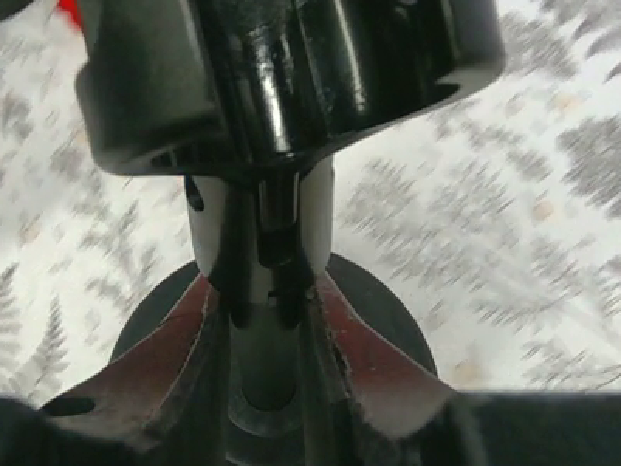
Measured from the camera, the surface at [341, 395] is 8cm away.
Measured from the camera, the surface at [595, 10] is 41cm away.
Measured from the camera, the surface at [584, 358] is 32cm away.
